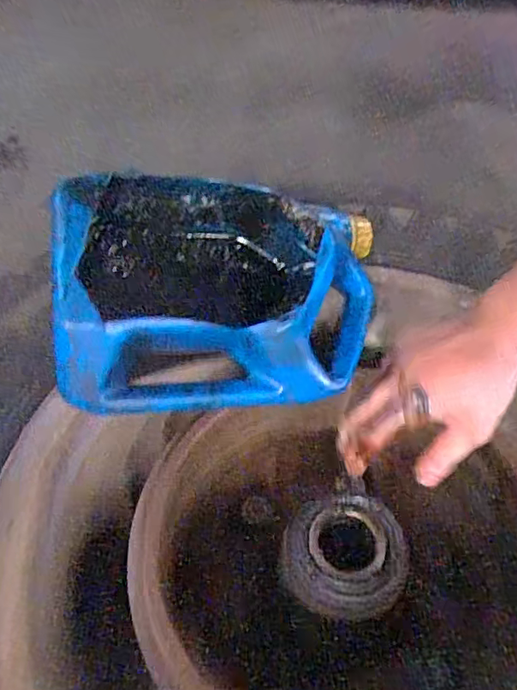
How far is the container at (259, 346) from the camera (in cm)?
51.2
